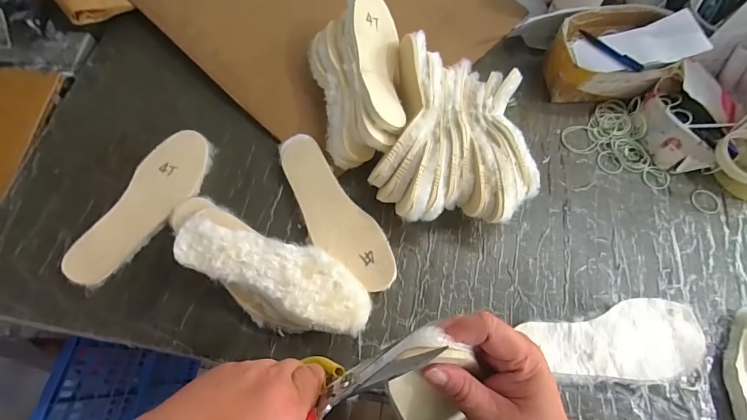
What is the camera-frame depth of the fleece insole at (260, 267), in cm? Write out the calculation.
Edge pixels: (173, 253), (370, 310)
Real size parallel to the image plane ≈ 26.4 cm
Size in the image = √((370 − 173)² + (310 − 253)²) = 205 px
Focal length ≈ 390 px
Depth = focal length × real size / size in the image = 390 × 26.4 / 205 = 50.2 cm
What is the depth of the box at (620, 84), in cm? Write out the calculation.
Edge pixels: (544, 66), (678, 66)
Real size parallel to the image plane ≈ 23.4 cm
Size in the image = 678 − 544 = 134 px
Depth = focal length × real size / size in the image = 390 × 23.4 / 134 = 68.1 cm
